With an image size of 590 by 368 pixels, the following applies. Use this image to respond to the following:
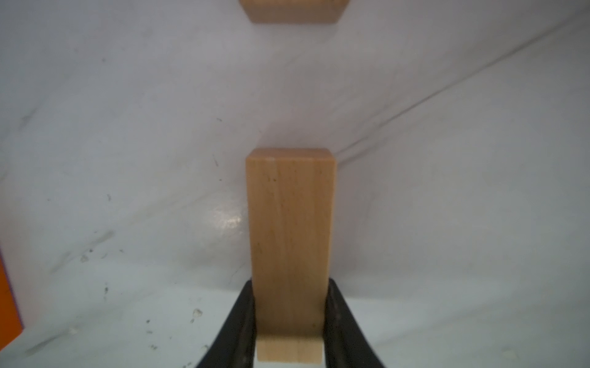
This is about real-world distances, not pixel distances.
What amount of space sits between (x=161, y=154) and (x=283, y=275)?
6.4cm

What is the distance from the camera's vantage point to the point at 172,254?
9.4cm

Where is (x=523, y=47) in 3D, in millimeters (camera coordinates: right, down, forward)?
(75, -38, 65)

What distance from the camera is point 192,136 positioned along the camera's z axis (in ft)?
0.255

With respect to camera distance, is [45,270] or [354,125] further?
[45,270]

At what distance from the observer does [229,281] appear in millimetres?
98

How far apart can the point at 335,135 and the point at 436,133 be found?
0.118 ft

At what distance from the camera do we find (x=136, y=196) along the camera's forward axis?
86 millimetres

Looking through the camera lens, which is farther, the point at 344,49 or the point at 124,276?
the point at 124,276

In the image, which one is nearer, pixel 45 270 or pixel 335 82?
pixel 335 82

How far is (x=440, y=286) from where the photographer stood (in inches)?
3.68

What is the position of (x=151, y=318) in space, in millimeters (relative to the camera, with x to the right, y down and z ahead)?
(-71, 69, 106)

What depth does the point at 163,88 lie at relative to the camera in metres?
0.073

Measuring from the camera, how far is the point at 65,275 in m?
0.100

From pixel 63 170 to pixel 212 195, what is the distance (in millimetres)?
61

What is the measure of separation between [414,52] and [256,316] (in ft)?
0.343

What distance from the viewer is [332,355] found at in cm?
7.7
